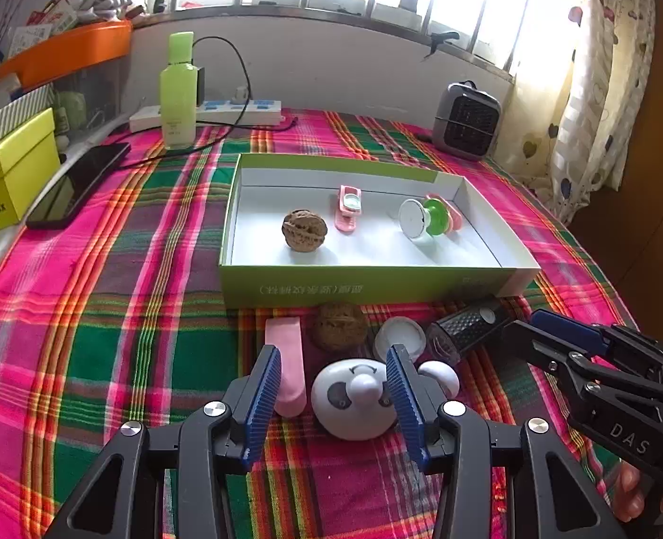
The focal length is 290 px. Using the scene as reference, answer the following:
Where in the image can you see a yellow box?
(2, 184)

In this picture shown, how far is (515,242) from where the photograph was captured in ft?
0.75

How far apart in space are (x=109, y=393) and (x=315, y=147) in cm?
33.5

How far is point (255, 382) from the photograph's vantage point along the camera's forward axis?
0.09 meters

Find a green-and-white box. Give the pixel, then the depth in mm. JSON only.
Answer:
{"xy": [371, 283], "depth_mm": 170}

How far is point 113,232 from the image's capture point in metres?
0.20

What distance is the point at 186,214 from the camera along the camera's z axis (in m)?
0.23

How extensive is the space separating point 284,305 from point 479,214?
0.742 feet

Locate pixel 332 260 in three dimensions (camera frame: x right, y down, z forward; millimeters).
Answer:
(1, -7, 212)

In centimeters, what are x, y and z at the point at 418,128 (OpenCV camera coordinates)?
(18.6, -30.5, 55.7)

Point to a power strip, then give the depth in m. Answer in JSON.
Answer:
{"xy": [220, 113], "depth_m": 0.377}

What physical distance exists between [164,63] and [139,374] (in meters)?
0.63

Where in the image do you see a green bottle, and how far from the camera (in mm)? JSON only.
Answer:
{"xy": [178, 94], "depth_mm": 269}

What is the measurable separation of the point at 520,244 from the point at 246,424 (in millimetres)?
253

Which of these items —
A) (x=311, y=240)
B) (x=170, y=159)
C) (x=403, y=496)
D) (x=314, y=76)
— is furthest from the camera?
(x=314, y=76)

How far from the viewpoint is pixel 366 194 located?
11.33 inches

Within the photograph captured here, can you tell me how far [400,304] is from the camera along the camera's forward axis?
0.19 meters

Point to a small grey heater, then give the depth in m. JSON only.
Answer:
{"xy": [466, 120], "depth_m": 0.419}

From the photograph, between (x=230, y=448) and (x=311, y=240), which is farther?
(x=311, y=240)

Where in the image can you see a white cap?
(398,338)

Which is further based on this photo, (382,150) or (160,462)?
(382,150)

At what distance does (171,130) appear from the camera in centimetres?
29.5

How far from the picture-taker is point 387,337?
15.3cm
